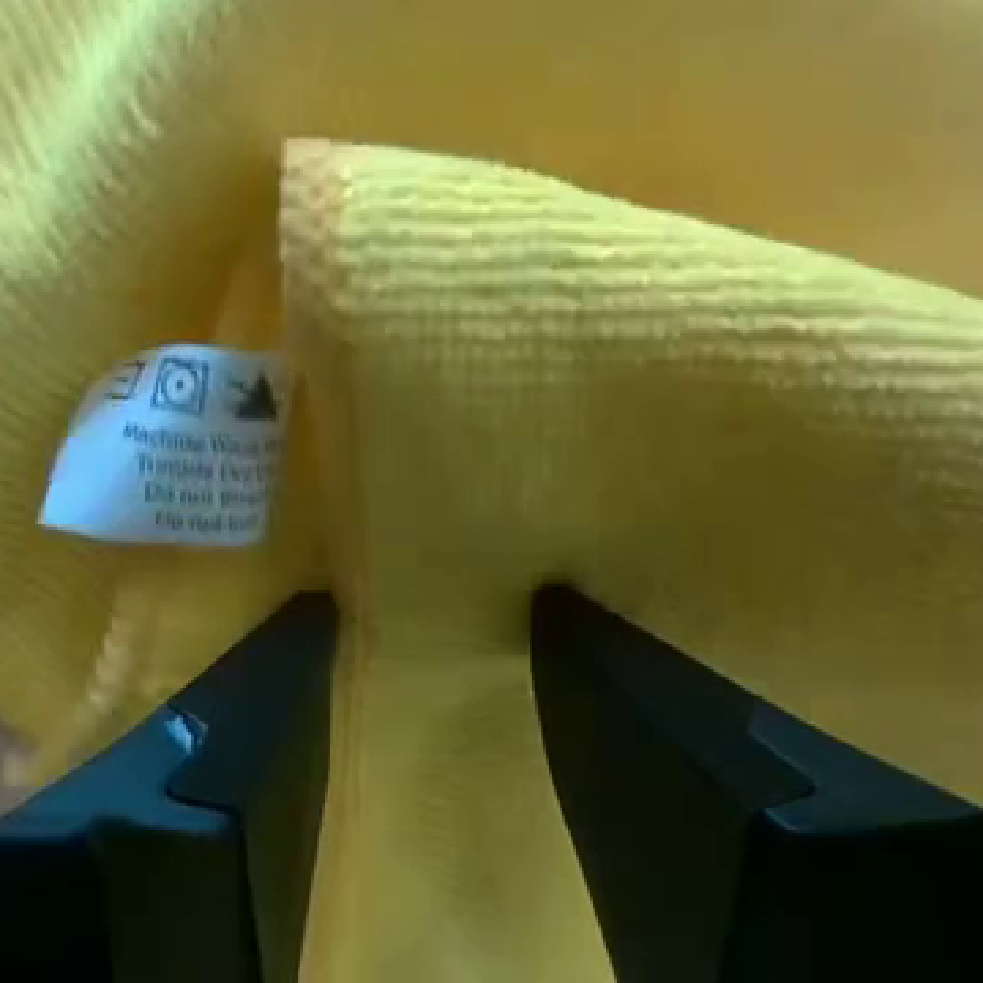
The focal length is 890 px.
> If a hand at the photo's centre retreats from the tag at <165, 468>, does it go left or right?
right
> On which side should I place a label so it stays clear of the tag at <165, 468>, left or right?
right
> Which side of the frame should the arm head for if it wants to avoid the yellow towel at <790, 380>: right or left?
left
